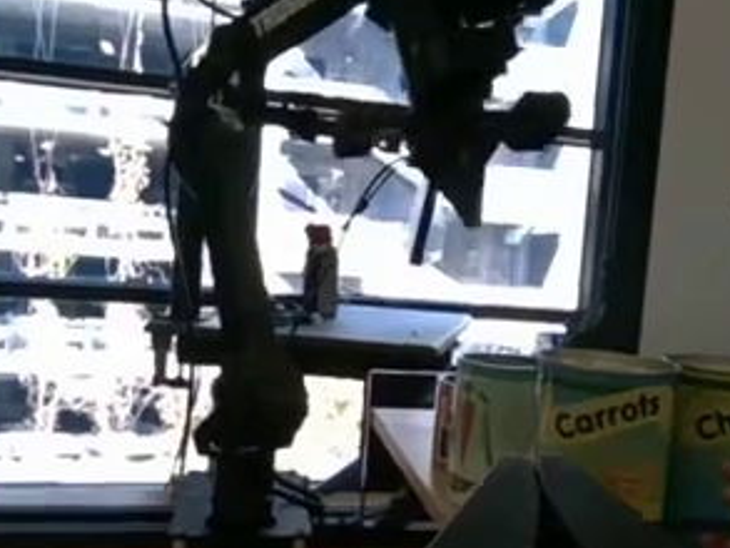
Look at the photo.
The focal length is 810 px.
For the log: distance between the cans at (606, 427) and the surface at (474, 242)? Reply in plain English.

Close to 2.78 metres.

